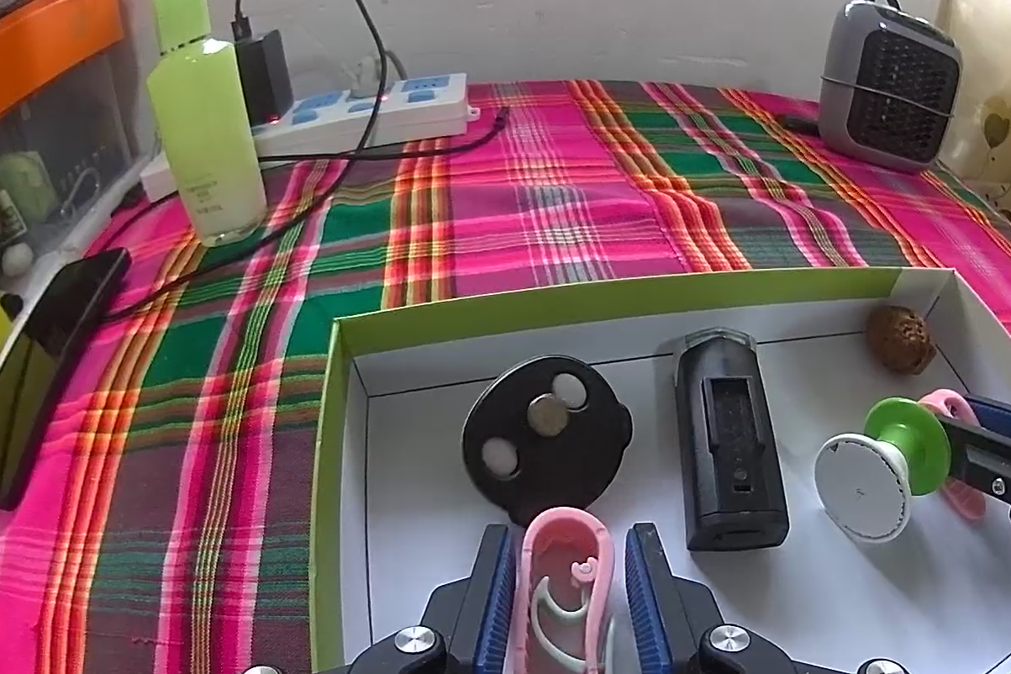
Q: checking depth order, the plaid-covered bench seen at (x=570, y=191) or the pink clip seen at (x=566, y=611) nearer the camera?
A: the pink clip
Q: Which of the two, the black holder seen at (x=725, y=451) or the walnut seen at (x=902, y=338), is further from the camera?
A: the walnut
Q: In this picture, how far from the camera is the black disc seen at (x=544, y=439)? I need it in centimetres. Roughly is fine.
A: ~13 centimetres
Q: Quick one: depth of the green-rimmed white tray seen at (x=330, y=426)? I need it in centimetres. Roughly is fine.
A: ~12 centimetres
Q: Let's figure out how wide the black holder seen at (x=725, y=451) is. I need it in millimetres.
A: ~26 millimetres
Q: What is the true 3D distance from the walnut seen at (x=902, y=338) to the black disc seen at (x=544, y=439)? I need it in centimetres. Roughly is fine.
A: ~14 centimetres
